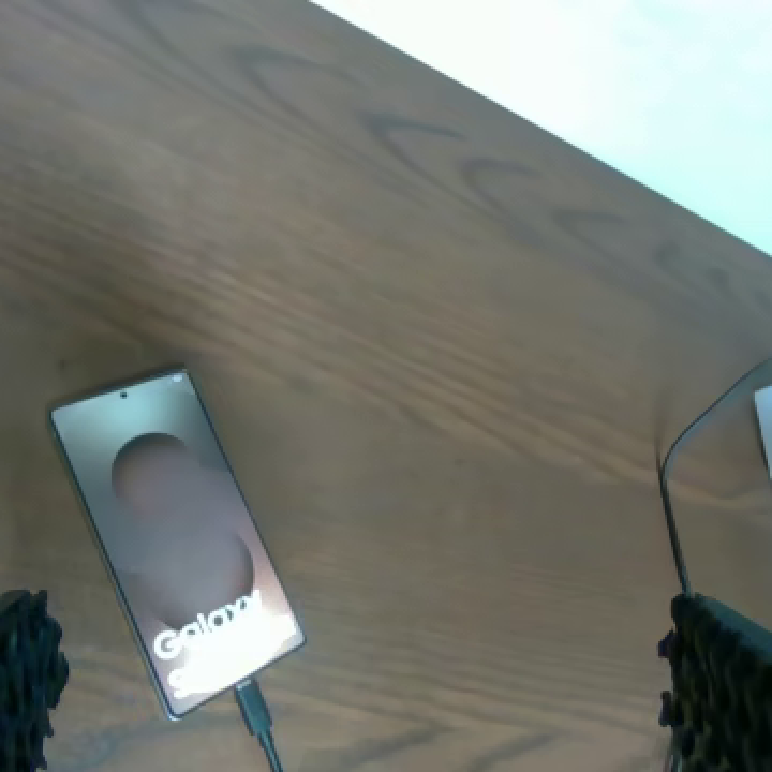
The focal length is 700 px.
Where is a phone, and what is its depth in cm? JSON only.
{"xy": [189, 565], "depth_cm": 34.7}
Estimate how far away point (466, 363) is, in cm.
50.7
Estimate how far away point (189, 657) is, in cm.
33.2
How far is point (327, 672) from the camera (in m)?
0.371
